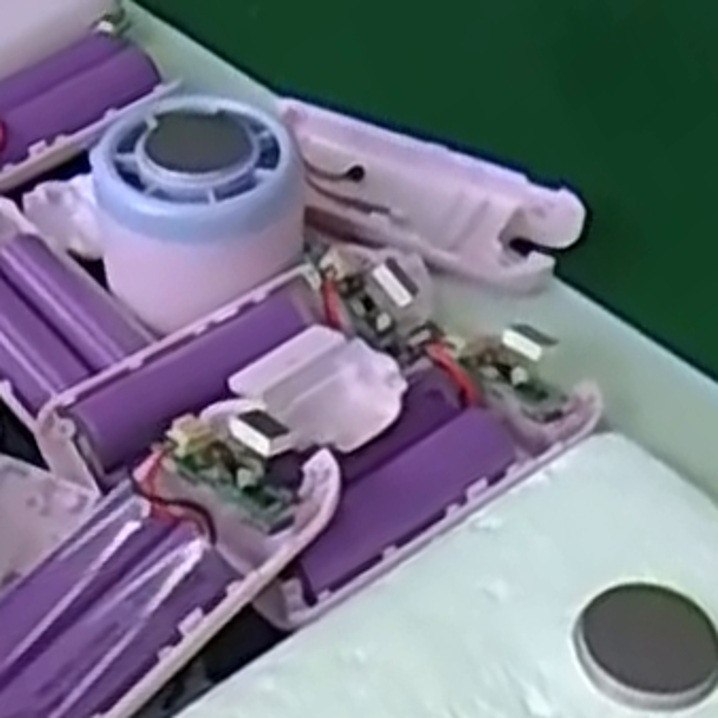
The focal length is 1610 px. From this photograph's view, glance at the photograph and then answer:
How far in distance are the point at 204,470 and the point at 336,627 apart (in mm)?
46

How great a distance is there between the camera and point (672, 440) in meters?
0.418

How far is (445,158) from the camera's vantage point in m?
0.490

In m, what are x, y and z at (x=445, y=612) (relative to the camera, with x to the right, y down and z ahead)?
(0.019, 0.056, 0.372)

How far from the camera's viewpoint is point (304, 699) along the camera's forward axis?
0.353 metres

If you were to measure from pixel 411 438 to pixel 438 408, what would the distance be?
1.3cm

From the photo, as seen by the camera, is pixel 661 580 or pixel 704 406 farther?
pixel 704 406

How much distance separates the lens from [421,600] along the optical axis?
1.231ft

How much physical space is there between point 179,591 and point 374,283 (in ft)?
0.375

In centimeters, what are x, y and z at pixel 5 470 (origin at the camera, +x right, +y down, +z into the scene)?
(-8.8, 2.8, 39.6)

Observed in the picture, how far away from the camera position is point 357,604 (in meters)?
0.374

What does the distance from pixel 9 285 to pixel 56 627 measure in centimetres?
13.1

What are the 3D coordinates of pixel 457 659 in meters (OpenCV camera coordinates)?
(0.021, 0.065, 0.362)

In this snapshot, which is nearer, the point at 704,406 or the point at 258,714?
the point at 258,714

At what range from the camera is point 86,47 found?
508 millimetres

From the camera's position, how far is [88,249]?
1.508 feet

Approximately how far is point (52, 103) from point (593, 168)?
0.590 meters

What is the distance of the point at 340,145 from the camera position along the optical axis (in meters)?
0.499

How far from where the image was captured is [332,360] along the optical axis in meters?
0.407

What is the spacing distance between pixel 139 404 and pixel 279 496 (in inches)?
1.96
